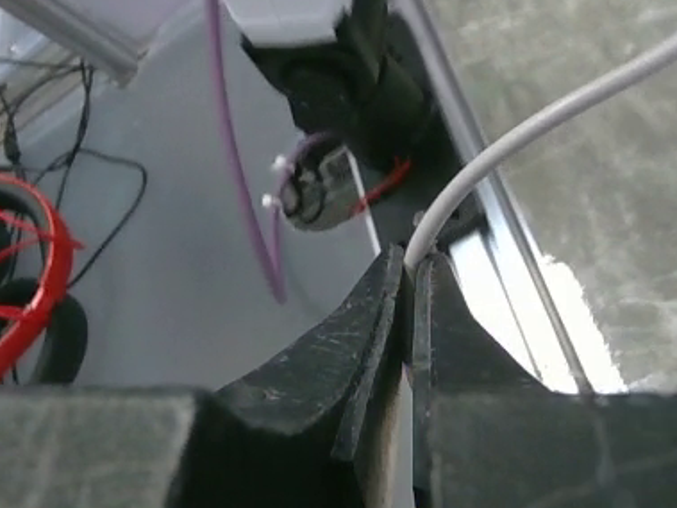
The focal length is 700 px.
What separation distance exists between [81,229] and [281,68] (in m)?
0.363

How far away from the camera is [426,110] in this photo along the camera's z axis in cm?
45.7

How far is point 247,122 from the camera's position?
1.933 feet

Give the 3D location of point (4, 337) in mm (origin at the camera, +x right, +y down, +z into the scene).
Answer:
(-240, 58, 555)

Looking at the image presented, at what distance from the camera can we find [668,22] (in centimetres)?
39.2

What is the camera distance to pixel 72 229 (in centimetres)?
67.9

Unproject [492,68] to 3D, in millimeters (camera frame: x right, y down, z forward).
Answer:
(104, -125, 460)

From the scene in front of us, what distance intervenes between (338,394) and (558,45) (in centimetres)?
41.1

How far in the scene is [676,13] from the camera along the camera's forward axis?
1.284 ft

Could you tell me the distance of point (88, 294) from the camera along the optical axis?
630 mm

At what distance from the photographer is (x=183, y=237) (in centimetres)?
58.3

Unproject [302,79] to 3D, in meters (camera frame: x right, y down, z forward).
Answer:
(-0.019, -0.093, 0.374)

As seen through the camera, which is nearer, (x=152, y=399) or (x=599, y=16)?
(x=152, y=399)

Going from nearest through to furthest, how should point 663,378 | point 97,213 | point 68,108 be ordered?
1. point 663,378
2. point 97,213
3. point 68,108

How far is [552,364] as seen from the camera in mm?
367

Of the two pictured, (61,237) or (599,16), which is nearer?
(599,16)

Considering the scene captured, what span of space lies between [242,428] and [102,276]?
61.4cm

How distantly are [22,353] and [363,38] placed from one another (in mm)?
371

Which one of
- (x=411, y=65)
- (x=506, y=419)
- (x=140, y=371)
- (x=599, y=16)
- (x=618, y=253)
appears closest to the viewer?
(x=506, y=419)

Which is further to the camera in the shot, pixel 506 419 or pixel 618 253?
pixel 618 253

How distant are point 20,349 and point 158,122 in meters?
0.226

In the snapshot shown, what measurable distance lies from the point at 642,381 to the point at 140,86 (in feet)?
1.804

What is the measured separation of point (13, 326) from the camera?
557mm
